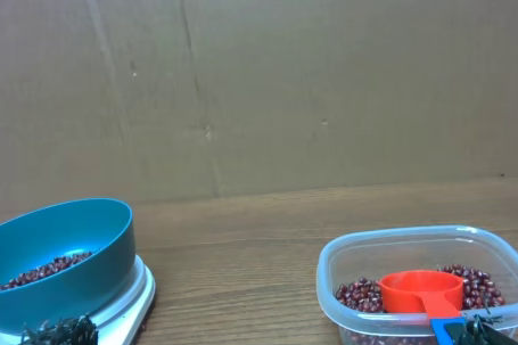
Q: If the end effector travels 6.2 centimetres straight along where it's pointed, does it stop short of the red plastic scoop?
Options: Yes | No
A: Yes
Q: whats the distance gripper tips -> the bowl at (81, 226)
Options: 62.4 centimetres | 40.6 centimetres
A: 40.6 centimetres
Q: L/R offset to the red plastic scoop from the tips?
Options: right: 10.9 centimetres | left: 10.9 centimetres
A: right: 10.9 centimetres
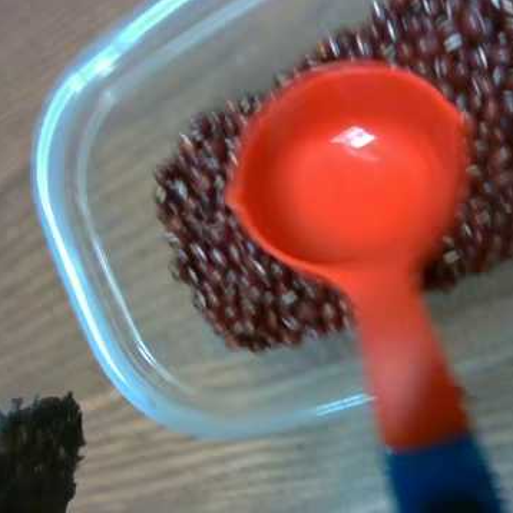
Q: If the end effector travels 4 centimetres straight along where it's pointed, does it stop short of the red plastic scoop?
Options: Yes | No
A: Yes
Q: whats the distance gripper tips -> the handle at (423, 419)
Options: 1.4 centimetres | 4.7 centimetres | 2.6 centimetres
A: 2.6 centimetres
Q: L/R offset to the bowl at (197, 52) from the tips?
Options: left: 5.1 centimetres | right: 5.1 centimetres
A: left: 5.1 centimetres
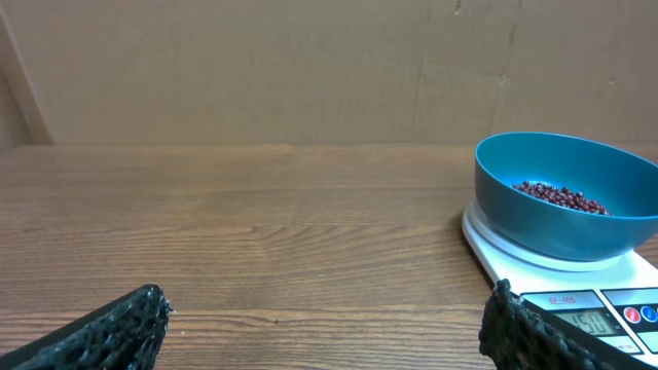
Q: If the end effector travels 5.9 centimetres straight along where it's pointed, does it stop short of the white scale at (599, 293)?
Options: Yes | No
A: Yes
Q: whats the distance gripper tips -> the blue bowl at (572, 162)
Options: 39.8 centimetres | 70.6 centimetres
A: 39.8 centimetres
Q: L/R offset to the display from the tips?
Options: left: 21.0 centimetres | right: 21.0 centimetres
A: right: 21.0 centimetres
